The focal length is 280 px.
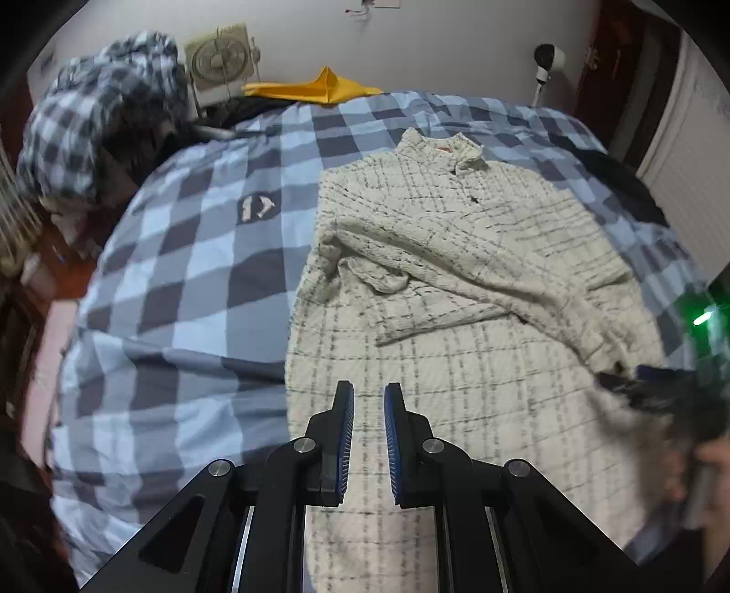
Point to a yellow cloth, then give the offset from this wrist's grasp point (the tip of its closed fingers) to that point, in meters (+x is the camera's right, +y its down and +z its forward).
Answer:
[319,86], offset (-0.142, -0.674, 0.453)

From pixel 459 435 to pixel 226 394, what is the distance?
23.6cm

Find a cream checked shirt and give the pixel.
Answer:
(456, 364)

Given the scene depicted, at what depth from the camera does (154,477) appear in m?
0.203

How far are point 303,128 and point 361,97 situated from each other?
0.780ft

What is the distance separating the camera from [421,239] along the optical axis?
1.004 ft

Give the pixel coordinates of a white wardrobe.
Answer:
(685,127)

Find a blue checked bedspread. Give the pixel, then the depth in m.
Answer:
(192, 283), 0.338 m

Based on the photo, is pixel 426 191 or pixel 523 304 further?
pixel 426 191

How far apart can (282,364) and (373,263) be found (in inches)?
6.03

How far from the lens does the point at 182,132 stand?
546mm

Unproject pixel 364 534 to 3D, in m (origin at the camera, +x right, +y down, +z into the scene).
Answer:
(-0.005, 0.194, 0.192)

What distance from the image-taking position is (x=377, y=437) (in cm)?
23.3

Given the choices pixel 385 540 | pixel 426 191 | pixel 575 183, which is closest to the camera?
pixel 385 540

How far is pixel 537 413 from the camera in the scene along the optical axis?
0.243 metres

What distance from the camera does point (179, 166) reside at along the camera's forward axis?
516 mm

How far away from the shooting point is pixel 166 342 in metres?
0.291

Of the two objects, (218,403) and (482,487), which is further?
(218,403)

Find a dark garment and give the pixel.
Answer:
(624, 183)

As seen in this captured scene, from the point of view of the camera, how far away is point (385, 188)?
0.423 meters

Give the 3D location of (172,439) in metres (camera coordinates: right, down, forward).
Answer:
(-0.216, 0.136, 0.228)

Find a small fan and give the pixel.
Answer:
(221,59)

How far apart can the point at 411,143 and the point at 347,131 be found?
0.549 ft
